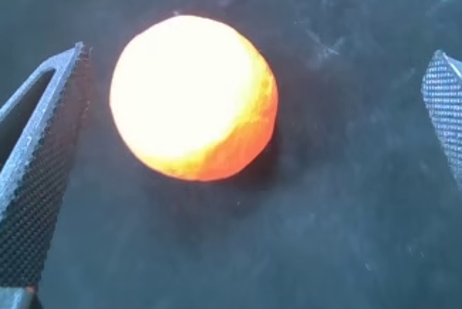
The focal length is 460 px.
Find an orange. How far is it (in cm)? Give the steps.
Pixel: (192, 91)
Opposite edges: (111, 82), (274, 114)
Size in the image = sqrt((274 - 111)**2 + (114 - 82)**2) = 166 px
Physical size ~ 7.1 cm
Distance = focal length * physical size / size in the image = 460 * 7.1 / 166 = 19.7 cm
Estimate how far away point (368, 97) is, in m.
0.226
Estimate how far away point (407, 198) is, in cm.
20.9
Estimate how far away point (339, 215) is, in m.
0.214
